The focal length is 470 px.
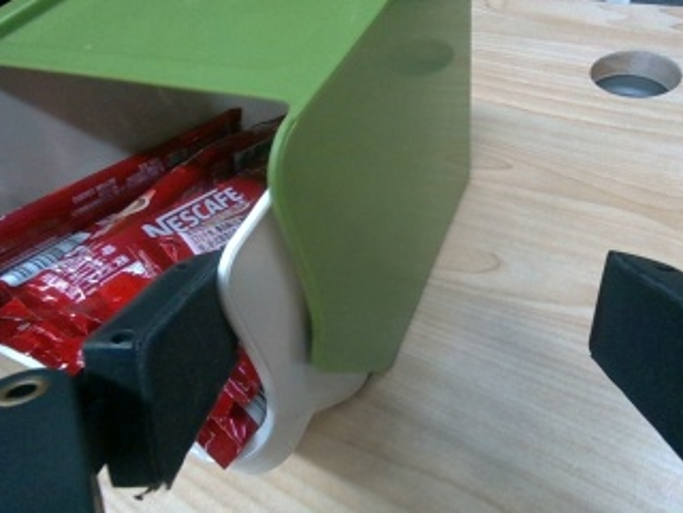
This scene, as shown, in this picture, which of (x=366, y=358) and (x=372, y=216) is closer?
(x=372, y=216)

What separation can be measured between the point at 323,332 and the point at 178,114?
0.141m

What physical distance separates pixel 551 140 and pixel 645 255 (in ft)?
0.286

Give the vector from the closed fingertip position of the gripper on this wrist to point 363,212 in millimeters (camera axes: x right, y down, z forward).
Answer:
(-9, -19, 17)

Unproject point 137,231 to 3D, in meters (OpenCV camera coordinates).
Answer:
(-0.071, -0.009, 0.167)

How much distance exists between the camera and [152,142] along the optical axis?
0.204 meters

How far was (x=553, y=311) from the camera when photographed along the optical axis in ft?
0.628

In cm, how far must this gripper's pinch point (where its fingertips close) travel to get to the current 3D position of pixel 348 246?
2.1

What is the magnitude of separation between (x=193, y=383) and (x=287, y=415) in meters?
0.041

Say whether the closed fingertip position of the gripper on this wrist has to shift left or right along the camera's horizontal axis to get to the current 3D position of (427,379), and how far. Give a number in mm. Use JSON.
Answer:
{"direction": "right", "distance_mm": 20}

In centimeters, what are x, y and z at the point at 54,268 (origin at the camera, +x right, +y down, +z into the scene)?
(-9.5, 0.4, 16.0)

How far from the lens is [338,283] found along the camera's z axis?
12.3 cm

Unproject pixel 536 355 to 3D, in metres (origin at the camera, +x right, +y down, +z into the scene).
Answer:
(0.078, 0.040, 0.181)

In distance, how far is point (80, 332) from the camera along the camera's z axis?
142 millimetres

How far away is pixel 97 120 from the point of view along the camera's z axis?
188mm

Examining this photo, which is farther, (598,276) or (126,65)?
(598,276)

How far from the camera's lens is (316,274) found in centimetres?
9.3

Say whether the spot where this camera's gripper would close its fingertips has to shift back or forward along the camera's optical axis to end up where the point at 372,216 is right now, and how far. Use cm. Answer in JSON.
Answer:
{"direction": "forward", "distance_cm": 2.4}

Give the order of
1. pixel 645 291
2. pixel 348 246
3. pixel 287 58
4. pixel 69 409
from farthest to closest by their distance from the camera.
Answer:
pixel 348 246
pixel 287 58
pixel 645 291
pixel 69 409

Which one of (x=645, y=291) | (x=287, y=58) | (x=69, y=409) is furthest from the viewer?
(x=287, y=58)

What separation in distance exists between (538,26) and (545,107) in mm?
97

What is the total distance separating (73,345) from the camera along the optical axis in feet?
0.459

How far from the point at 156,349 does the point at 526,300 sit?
168 mm

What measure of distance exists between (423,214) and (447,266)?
4.4 cm

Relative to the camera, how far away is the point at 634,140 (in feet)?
0.787

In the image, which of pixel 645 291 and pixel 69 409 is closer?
pixel 69 409

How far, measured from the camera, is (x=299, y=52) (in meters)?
0.106
